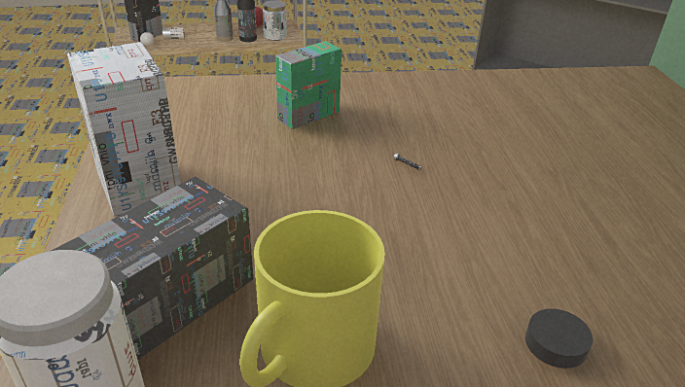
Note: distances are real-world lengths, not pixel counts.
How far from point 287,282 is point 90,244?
14.1cm

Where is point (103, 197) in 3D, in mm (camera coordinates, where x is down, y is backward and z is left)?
(4, -573, 230)

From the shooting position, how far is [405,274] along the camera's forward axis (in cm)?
50.1

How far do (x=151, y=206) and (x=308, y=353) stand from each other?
0.164 metres

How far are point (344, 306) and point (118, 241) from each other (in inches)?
6.57

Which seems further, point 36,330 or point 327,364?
point 327,364

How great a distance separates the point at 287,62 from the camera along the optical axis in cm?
64.7

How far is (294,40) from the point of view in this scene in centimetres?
185.2

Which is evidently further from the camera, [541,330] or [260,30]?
[260,30]

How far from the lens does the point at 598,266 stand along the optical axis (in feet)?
1.699

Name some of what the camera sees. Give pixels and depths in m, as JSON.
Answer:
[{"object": "box", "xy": [173, 258], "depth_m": 0.406}, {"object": "cap", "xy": [558, 337], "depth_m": 0.433}, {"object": "mug", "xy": [311, 323], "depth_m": 0.366}]

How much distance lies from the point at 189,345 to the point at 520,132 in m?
0.456

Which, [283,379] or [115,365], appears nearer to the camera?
[115,365]

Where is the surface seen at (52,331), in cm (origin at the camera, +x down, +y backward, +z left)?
(6.7, -28.9, 14.2)

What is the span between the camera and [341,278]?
1.478 ft

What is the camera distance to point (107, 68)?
0.506m

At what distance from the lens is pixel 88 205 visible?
56.2cm

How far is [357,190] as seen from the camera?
23.55 inches
